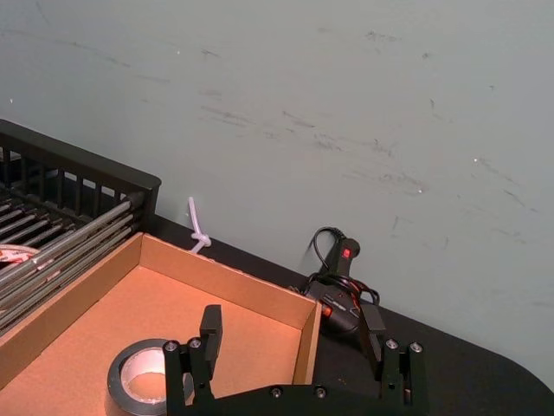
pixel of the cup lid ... no cup lid in view
pixel of the silver tape ... (117,381)
